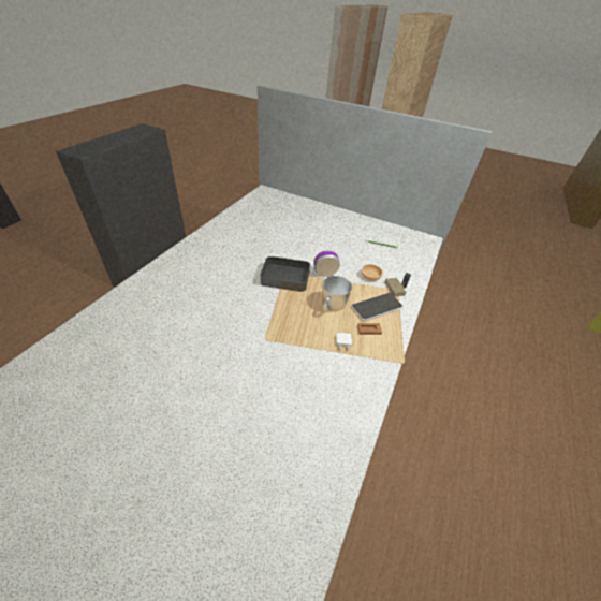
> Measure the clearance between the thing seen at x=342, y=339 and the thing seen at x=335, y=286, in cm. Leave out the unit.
8
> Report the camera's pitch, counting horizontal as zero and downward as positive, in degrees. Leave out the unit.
44
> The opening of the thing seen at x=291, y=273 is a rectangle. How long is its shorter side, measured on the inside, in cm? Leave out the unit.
11
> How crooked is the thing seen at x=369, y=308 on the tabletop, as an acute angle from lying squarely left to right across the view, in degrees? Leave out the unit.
26
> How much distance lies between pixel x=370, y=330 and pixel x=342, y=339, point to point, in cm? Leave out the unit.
9
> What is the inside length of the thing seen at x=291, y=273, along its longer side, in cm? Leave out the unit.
14
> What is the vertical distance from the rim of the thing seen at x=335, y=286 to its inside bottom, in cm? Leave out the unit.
7
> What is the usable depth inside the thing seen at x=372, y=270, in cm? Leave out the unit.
2
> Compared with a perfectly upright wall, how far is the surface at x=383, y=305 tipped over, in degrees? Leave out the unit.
90
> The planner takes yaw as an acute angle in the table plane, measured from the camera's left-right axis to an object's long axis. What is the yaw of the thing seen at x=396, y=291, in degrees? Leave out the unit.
77
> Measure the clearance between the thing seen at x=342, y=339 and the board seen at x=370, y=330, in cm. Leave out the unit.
3
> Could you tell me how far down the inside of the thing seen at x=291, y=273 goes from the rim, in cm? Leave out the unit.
3
